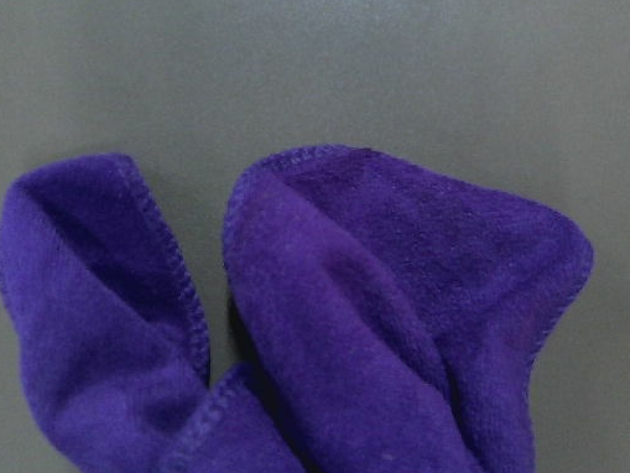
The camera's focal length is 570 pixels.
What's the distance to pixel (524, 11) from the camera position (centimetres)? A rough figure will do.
19 centimetres
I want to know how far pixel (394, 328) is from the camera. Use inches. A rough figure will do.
6 inches
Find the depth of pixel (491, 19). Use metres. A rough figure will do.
0.19 metres
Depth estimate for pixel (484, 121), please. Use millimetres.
186 millimetres
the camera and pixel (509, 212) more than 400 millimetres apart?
Nope
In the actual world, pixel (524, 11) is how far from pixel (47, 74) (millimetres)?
156 millimetres
